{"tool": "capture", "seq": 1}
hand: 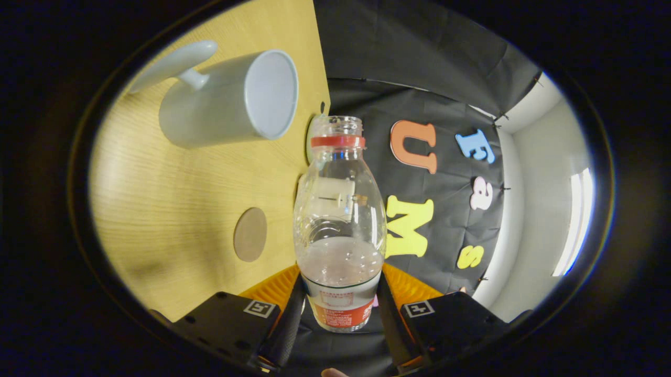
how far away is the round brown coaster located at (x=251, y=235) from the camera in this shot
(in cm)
Around 31.3 cm

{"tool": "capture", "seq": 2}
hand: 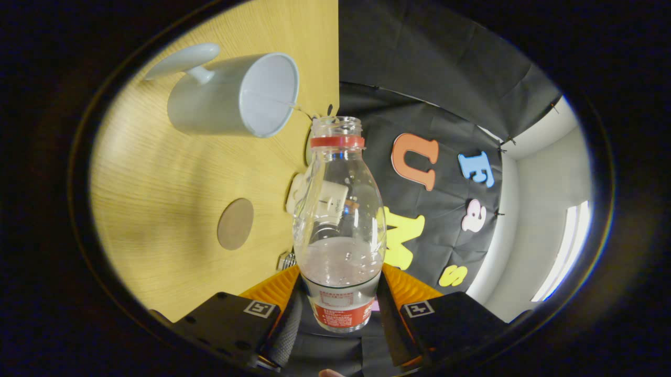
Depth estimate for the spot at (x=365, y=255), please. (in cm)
Around 9.5 cm

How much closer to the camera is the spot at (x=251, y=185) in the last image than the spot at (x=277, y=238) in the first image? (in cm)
12.0 cm

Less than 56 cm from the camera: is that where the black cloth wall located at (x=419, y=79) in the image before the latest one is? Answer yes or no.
No

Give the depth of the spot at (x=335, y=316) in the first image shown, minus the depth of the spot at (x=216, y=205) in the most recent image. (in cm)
-13.1 cm

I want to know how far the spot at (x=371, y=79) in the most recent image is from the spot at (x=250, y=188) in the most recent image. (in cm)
Around 98.3 cm

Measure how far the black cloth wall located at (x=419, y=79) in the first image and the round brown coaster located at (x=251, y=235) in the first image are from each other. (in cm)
Around 124.6 cm

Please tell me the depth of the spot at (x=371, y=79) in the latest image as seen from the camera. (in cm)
Around 79.3 cm

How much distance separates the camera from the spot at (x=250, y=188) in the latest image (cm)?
Around 32.3 cm

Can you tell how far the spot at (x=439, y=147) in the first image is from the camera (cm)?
Around 87.2 cm

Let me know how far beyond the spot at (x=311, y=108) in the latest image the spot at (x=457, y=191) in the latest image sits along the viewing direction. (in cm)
Around 41.8 cm

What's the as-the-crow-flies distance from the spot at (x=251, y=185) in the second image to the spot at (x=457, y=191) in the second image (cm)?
Around 109.5 cm

